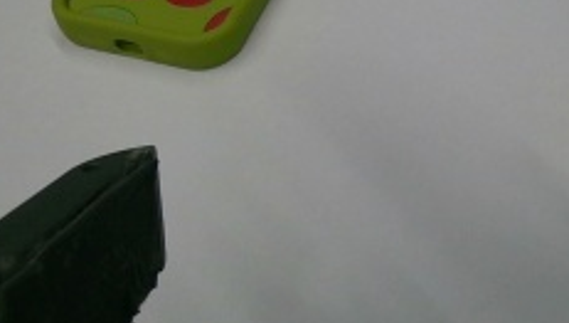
How far is the surface at (289,262) from me, looking through this camera? [centimetres] Answer: ~15.6 cm
How far is the surface at (328,279) from me, looking through this camera? [centimetres] Answer: ~15.2 cm
How far is the surface at (153,62) from me, looking through this camera? [centimetres] Answer: ~20.9 cm
